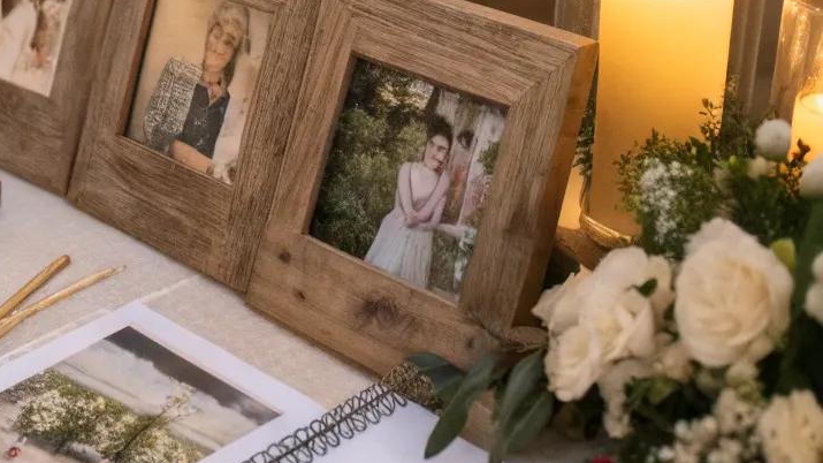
<question>camera to the pillar candle seen at (657,58) distance pls
Use a full sentence.</question>
<answer>The depth at the pillar candle seen at (657,58) is 43.8 in.</answer>
<question>Guess how far the small photo in narrow frame seen at (408,176) is from the lens. Use a full sentence.</question>
<answer>The estimated depth of the small photo in narrow frame seen at (408,176) from the camera is 42.7 in.</answer>
<question>Depth-wise, the spot at (665,370) or the spot at (228,228): which comes first? Use a full sentence.</question>
<answer>Checking the spot at (665,370) against the spot at (228,228), the one with less depth is the spot at (665,370).</answer>
<question>Tell me how far into the scene the spot at (291,343) sits, measured from the camera. Tell me briefly.</question>
<answer>The spot at (291,343) sits 43.5 in from the camera.</answer>
